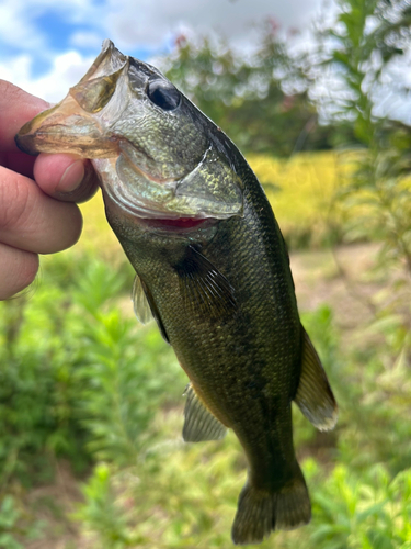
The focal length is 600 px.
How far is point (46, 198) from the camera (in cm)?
24.7
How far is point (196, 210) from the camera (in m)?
0.234
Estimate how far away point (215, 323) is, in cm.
24.0
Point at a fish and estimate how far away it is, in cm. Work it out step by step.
Location: (200, 272)
Edge pixels: (103, 44), (309, 518)
Size in pixels = √((309 − 103)² + (518 − 44)²) = 517 px
Actual size ≈ 20.5 cm
Depth = focal length × actual size ÷ size in pixels = 600 × 20.5 ÷ 517 = 23.8 cm
